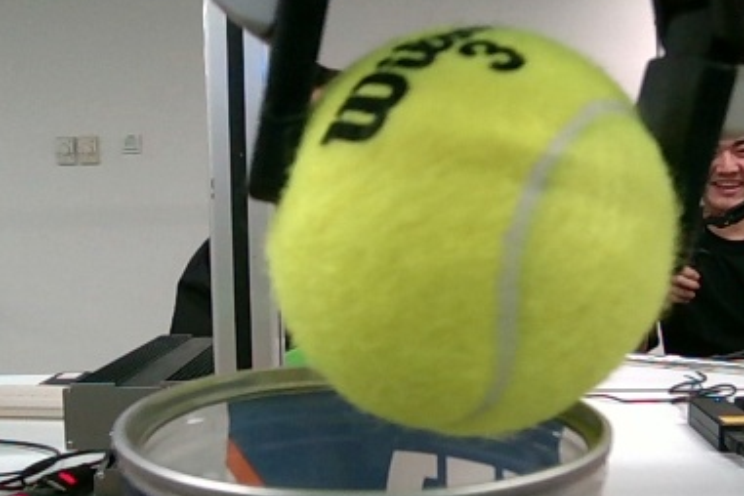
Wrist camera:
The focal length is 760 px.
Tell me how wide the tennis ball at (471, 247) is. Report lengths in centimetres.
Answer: 6.0
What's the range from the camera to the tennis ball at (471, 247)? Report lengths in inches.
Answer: 3.9
